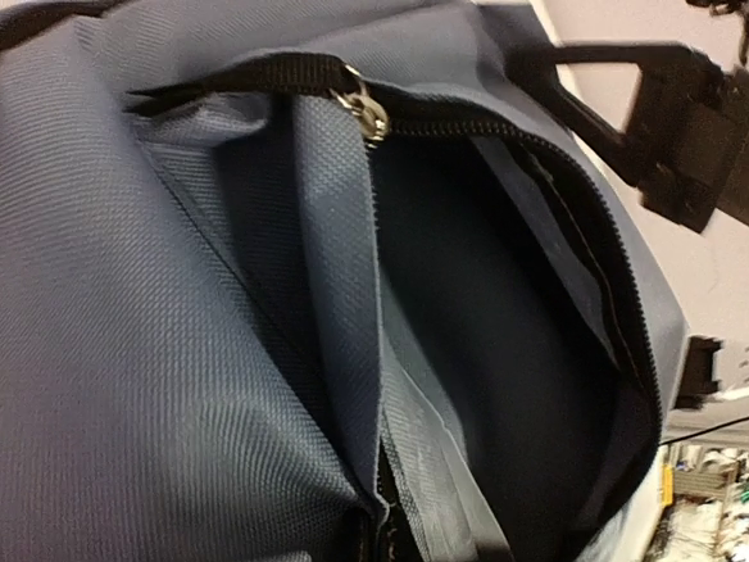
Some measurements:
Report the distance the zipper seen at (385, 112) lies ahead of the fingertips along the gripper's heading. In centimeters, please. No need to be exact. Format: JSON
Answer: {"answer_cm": 4}
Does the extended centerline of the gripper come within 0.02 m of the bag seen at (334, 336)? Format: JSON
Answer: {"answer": false}
